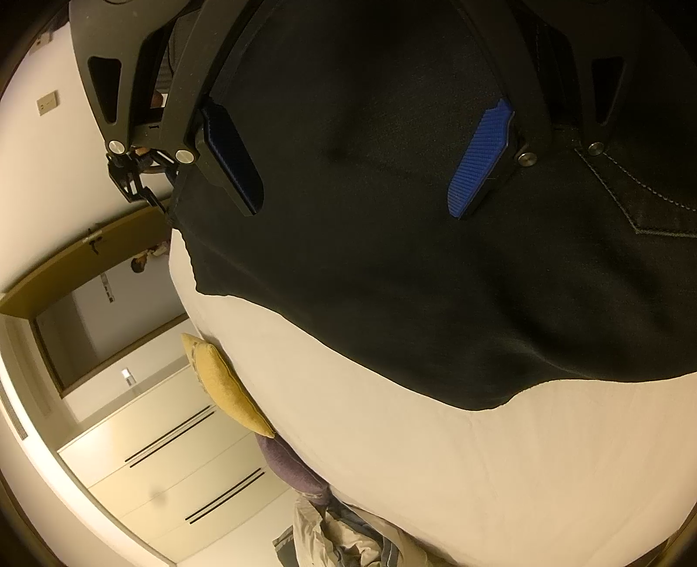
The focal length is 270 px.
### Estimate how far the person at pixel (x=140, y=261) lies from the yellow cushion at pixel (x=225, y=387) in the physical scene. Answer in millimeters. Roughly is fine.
2237 mm.

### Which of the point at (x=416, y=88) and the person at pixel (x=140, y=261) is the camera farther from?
The person at pixel (x=140, y=261).

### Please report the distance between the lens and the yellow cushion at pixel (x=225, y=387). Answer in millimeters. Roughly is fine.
745 mm.

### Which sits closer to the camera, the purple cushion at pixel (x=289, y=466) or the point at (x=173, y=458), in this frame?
The purple cushion at pixel (x=289, y=466).

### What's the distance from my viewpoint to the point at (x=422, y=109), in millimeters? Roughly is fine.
101 mm.

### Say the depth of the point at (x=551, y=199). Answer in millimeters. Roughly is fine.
81 mm.

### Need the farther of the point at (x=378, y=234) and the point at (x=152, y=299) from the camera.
The point at (x=152, y=299).

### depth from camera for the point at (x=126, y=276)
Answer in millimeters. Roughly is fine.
2024 mm.

